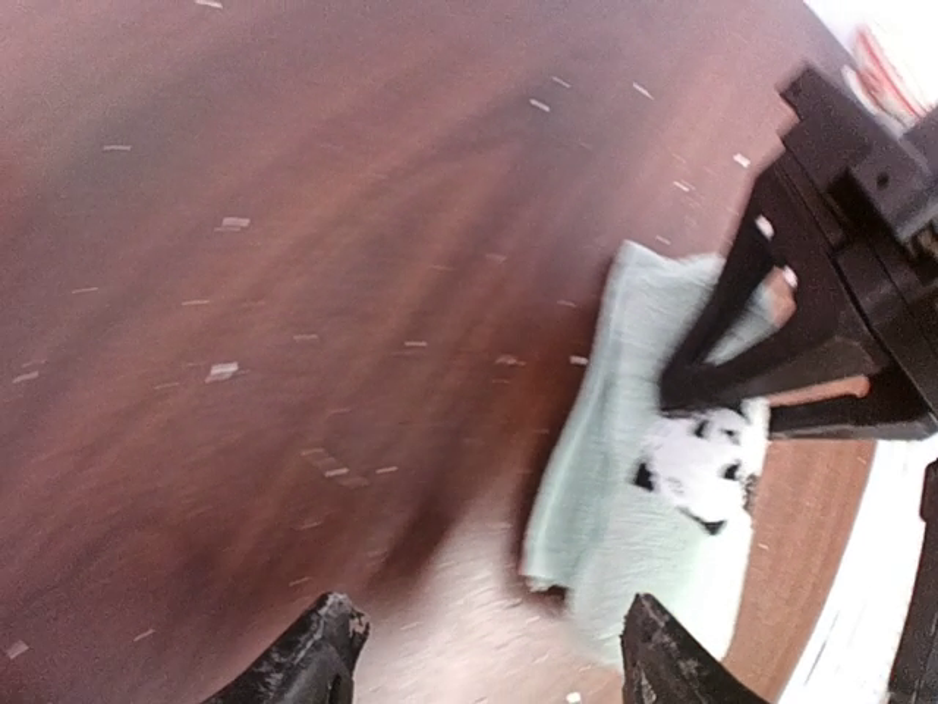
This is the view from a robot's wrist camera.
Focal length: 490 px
Question: From where the fingers are now, what move reaches the towel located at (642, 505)? Give all three directions. Answer in cm. Just the number. Use signs: + is right and up and forward.
Answer: [4.2, 0.0, 3.7]

